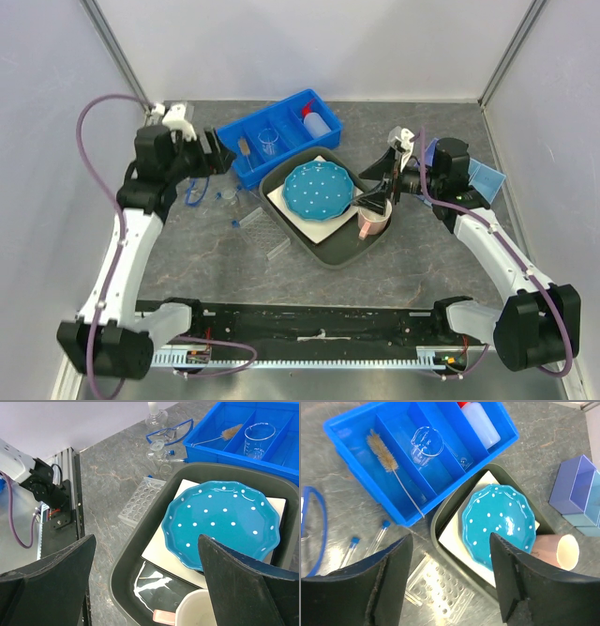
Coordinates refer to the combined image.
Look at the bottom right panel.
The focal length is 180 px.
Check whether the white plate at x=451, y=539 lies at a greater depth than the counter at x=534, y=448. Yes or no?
No

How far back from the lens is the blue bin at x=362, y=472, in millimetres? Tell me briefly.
Maybe 280 mm.

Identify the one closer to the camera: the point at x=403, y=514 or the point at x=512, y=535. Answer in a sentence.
It's the point at x=403, y=514.

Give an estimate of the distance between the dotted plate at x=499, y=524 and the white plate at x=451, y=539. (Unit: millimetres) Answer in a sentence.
The distance is about 121 mm.

